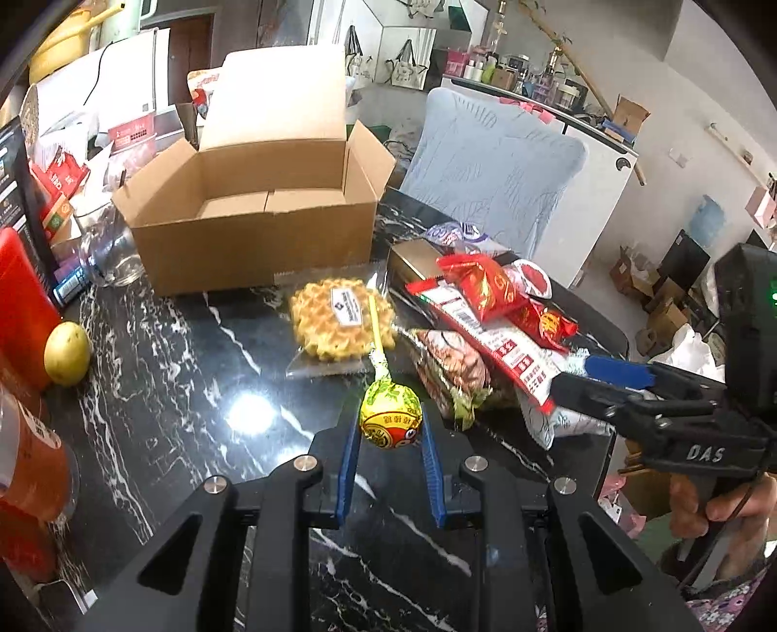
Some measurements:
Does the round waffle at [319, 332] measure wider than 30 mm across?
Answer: Yep
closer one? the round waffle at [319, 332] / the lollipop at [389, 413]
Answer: lollipop
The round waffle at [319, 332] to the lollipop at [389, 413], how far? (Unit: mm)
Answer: 122
